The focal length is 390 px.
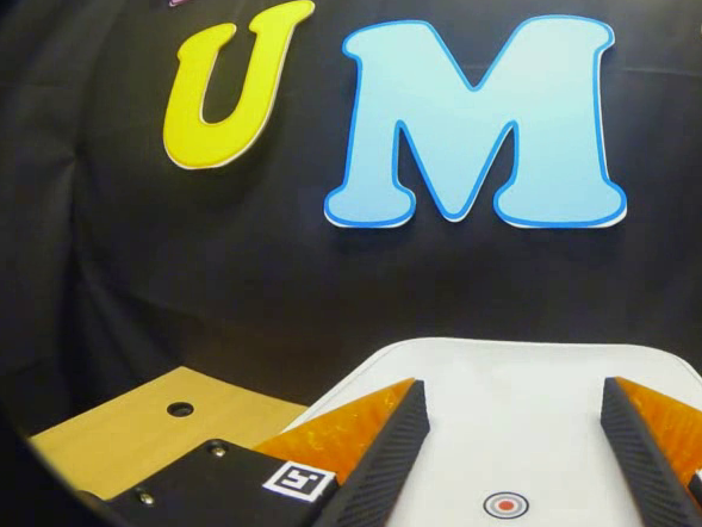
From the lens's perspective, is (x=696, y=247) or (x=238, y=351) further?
(x=238, y=351)

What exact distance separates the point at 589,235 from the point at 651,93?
21.9 centimetres

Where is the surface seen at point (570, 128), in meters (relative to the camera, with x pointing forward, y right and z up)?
(0.335, 0.229, 0.170)

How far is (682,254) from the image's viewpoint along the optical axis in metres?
0.327

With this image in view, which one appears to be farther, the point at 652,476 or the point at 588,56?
the point at 588,56

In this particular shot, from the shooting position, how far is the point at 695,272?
1.071 feet

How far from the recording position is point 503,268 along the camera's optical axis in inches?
16.15

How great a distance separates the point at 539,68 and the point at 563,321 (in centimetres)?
35.3

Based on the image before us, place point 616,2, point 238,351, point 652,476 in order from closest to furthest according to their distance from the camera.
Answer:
point 652,476
point 616,2
point 238,351

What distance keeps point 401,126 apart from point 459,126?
7.1 centimetres

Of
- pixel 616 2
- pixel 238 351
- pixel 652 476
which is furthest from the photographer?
pixel 238 351

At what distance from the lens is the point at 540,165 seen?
35.5cm

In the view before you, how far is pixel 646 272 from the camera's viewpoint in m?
0.349

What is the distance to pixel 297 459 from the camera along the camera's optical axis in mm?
100

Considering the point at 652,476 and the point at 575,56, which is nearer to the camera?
the point at 652,476

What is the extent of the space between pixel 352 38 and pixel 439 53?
137mm

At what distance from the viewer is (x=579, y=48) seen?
316 millimetres

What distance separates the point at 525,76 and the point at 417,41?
0.503 ft

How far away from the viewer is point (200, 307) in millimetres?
650

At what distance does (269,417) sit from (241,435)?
0.078 metres

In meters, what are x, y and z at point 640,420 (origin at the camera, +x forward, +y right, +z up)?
(0.089, 0.087, -0.065)

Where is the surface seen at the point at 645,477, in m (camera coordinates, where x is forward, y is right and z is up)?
(0.069, 0.073, -0.077)

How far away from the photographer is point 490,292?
0.425 metres
